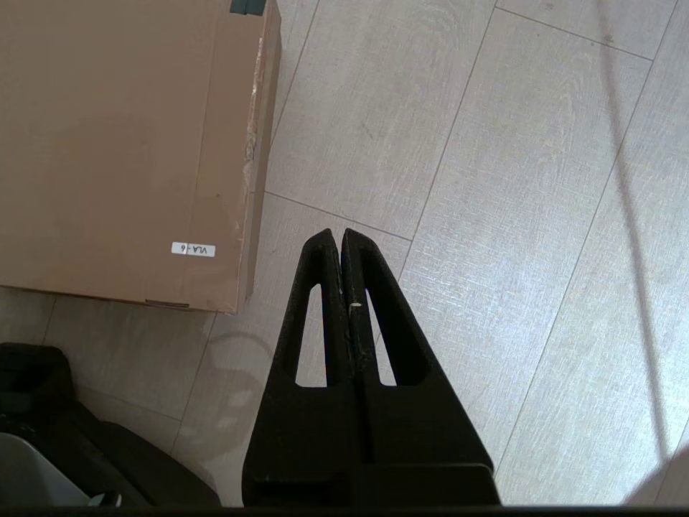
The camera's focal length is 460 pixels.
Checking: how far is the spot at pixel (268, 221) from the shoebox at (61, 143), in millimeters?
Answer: Straight line: 269 millimeters.
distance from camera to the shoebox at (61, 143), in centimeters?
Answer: 42.9 centimeters or so.
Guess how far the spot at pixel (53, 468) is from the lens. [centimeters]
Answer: 38.4 centimeters, roughly.
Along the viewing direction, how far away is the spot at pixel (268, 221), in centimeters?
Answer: It's about 62.5 centimeters away.
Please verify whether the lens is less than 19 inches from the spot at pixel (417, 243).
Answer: nope
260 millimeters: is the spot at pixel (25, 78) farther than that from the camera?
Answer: yep
